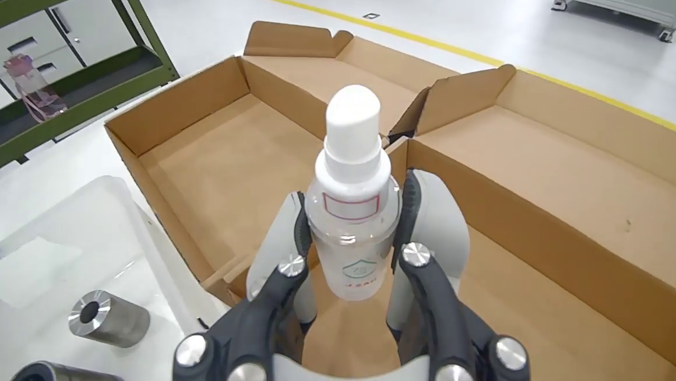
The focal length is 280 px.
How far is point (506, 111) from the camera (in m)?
0.374
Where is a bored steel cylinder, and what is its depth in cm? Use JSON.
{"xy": [108, 318], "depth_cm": 21.3}
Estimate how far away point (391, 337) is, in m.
0.228
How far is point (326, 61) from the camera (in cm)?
51.0
